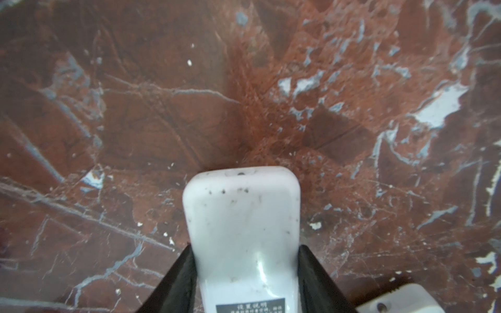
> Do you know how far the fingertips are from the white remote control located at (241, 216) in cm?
3.2 cm
